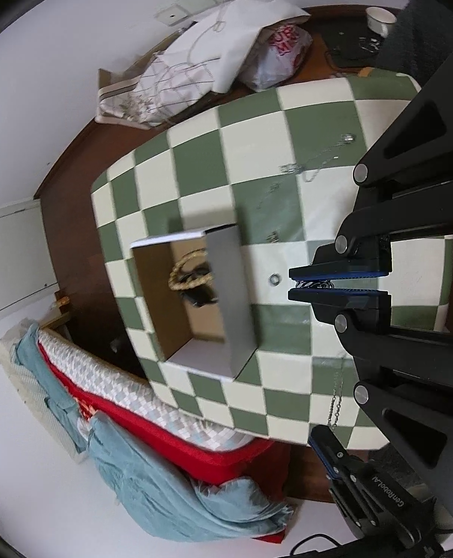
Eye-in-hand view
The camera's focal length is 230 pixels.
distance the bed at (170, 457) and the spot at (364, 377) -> 0.802 metres.
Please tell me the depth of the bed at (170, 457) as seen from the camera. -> 0.580 metres.
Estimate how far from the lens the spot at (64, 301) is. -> 1.762 metres.
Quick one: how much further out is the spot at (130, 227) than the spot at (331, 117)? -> 0.191 metres.
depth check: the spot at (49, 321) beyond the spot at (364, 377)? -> Yes.
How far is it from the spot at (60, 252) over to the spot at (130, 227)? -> 1.764 metres.
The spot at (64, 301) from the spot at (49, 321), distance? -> 0.262 metres.
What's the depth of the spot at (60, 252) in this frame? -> 1.590 metres.
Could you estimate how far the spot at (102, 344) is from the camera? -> 1.661 metres.
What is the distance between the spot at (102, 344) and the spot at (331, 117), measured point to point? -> 2.004 metres.
